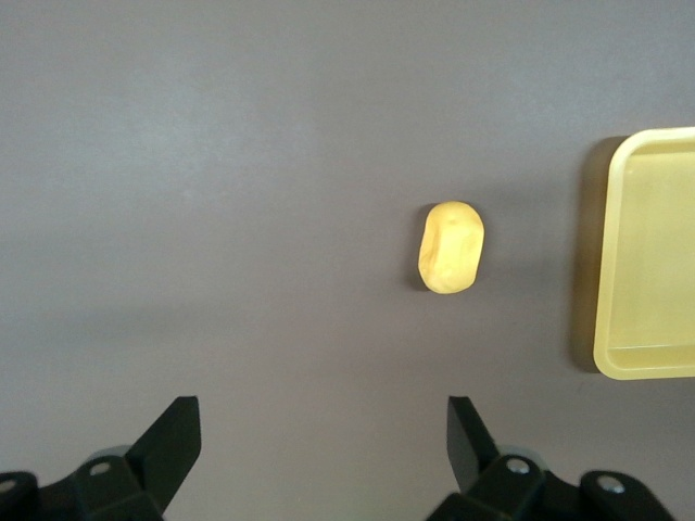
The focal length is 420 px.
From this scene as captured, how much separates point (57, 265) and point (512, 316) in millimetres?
508

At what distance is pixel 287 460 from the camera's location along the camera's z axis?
1.689ft

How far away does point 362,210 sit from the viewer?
44.5 cm

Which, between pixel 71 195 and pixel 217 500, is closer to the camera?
pixel 71 195

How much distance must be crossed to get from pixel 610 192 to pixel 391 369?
0.969ft

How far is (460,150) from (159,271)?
1.144ft

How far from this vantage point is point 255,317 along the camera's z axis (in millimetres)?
474

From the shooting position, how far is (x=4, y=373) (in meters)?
0.493

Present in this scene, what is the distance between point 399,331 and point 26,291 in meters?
0.422

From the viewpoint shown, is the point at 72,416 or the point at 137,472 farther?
the point at 72,416

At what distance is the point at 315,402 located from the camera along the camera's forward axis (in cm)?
49.6

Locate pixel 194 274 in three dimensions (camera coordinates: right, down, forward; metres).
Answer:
(-0.172, 0.010, 0.463)

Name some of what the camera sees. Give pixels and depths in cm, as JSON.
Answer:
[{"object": "potato", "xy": [452, 249], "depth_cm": 41.7}]

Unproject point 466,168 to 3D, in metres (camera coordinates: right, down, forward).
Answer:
(0.119, -0.099, 0.433)

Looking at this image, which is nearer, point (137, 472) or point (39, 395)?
point (137, 472)

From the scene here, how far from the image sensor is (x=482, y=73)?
41.1 centimetres

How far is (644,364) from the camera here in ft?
1.522

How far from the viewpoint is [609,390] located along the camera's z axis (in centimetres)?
48.7
